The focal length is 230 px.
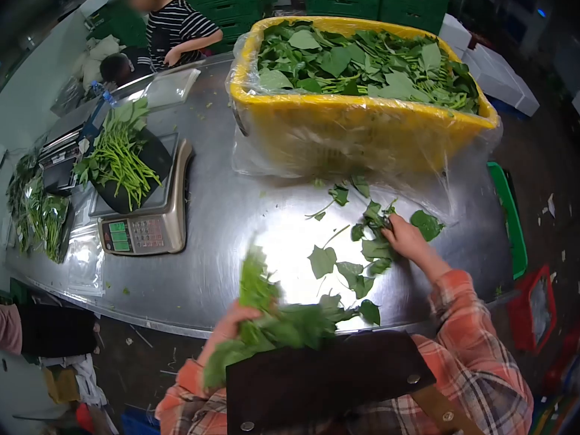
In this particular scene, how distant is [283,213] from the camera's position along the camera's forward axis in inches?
23.35

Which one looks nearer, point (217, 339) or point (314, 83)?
point (217, 339)

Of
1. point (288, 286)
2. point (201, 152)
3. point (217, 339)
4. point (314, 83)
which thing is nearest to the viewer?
point (217, 339)

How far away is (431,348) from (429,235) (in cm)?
40.3

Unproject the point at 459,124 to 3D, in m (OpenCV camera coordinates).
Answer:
(0.342, -0.187, 0.342)

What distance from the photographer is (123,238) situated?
1.793ft

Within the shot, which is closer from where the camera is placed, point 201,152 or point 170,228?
point 170,228

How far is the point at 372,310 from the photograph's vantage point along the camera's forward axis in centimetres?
49.3

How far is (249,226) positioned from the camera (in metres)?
0.588

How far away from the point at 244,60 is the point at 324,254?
1.525 ft

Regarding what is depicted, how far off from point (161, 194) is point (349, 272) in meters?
0.500

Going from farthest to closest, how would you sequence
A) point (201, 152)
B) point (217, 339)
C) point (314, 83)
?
point (201, 152) → point (314, 83) → point (217, 339)

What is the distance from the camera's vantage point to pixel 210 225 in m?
0.592

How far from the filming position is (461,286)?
314 mm

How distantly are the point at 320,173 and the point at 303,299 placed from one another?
31.2 cm

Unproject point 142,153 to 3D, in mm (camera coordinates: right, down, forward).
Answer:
(-433, -188, 558)

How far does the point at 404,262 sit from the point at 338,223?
201 mm

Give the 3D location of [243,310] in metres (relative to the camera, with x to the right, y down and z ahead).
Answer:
(-0.070, 0.141, 0.327)

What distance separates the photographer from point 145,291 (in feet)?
1.758

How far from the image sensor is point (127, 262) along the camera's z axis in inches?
22.28

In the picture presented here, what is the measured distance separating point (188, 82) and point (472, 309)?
115.5 cm

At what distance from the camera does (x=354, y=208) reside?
0.593 m
